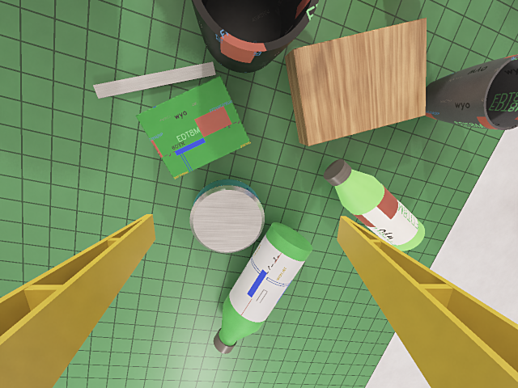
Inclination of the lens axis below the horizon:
70 deg
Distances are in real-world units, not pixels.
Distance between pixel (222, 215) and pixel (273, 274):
3.5 inches
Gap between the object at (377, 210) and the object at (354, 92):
1.1 inches
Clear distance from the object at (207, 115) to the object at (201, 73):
0.3 inches
